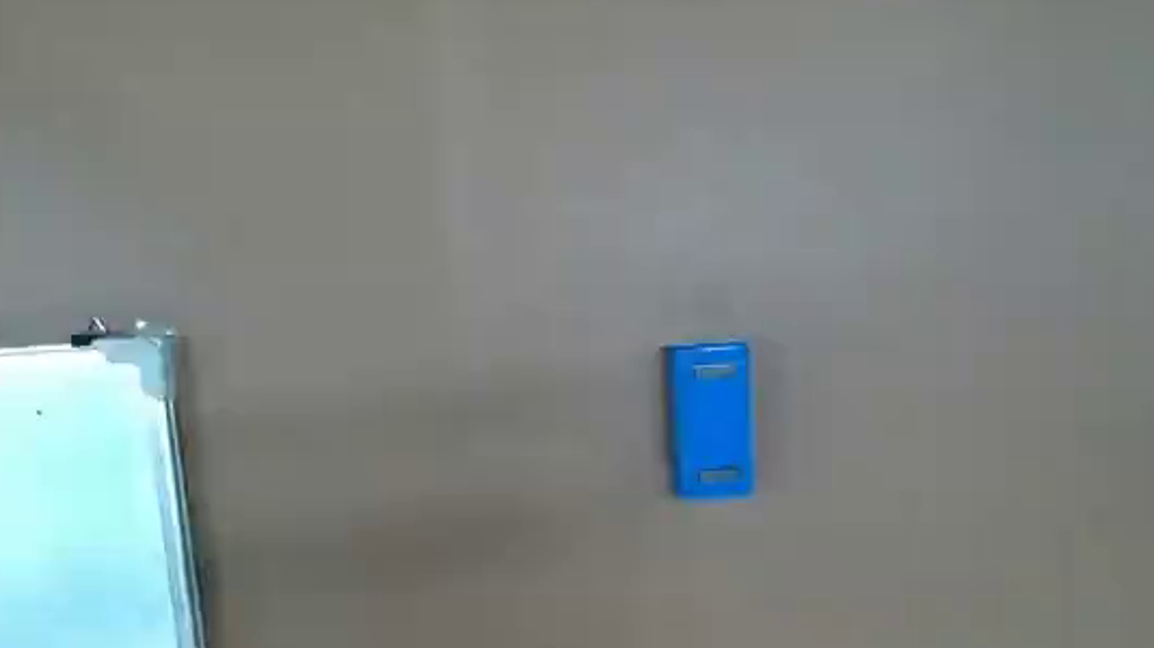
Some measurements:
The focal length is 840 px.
Compute the real length of the blue eraser at (707, 374). [millimeters] Roughly is fine.

Roughly 107 mm.

How wide is the blue eraser at (707, 374) where the fingers would close on it in millimeters? Roughly is fine.

Roughly 56 mm.

Say the depth of the blue eraser at (707, 374). [millimeters] Roughly is fine.

Roughly 571 mm.

